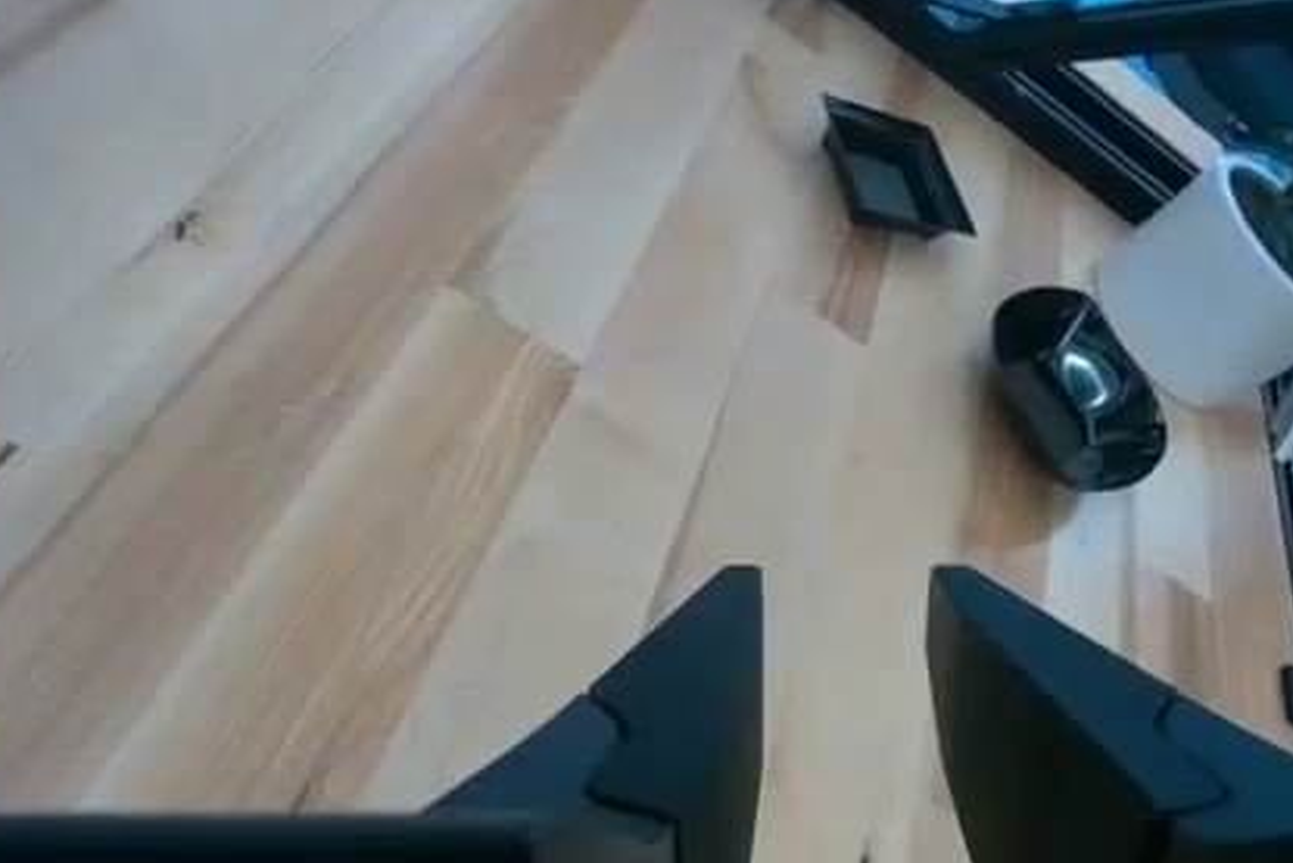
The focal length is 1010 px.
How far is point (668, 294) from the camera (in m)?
0.326
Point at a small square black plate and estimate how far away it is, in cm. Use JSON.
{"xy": [901, 197], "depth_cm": 42.5}
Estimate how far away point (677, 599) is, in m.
0.269
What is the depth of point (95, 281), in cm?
22.7
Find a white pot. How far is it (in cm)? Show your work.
Position in the image: (1213, 319)
Edge pixels: (1160, 212), (1289, 368)
Apparent span = sqrt((1289 - 1160)**2 + (368 - 212)**2) = 202 px
Physical span ~ 9.1 cm
Distance from the camera = focal length * physical span / apparent span = 1010 * 9.1 / 202 = 45.5 cm
